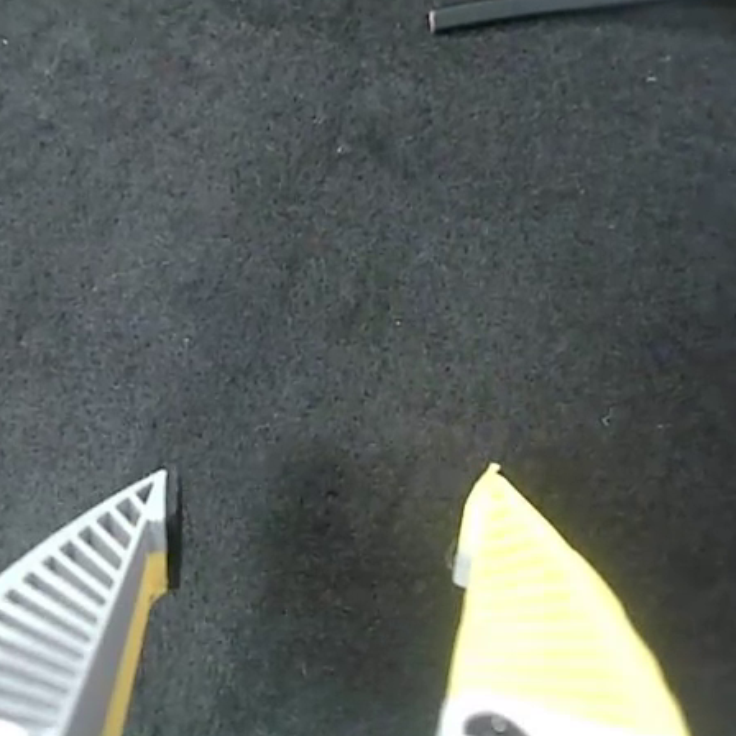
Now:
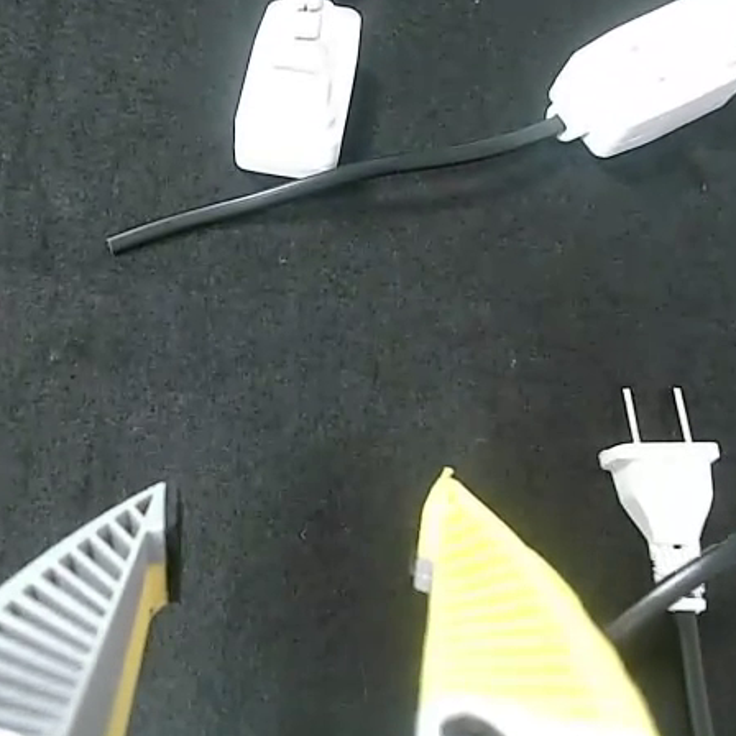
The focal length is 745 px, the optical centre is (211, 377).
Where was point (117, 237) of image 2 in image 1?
[442, 11]
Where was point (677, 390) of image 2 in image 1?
out of view
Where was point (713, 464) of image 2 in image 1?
out of view
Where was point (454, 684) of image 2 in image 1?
on the gripper
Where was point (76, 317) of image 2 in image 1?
[375, 105]
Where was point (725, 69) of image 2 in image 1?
out of view
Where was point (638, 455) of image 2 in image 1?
out of view
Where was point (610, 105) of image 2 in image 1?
out of view
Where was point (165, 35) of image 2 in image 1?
out of view
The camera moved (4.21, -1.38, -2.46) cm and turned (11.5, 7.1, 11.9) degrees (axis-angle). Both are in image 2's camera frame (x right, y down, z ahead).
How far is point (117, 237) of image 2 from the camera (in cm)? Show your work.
In image 1: (442, 11)
Lens distortion: small
With the camera's turn undone = (442, 11) rotated by (-11.5, -7.1, -11.9) degrees = (274, 162)
Disparity in x = 274 - 117 = 157 px
Pixels from centre = 274 - 211 = 63 px
Depth = (focal length * move right - pixels from centre * move ahead) / disparity = (745 * 4.21 - 63 * (-2.46)) / 157 = (3136.45 - (-154.98)) / 157 = 3291.43 / 157 = 21.0 cm
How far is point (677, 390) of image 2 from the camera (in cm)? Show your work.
In image 1: out of view, so can't triangulate
Depth by eye ≈ 19.4 cm
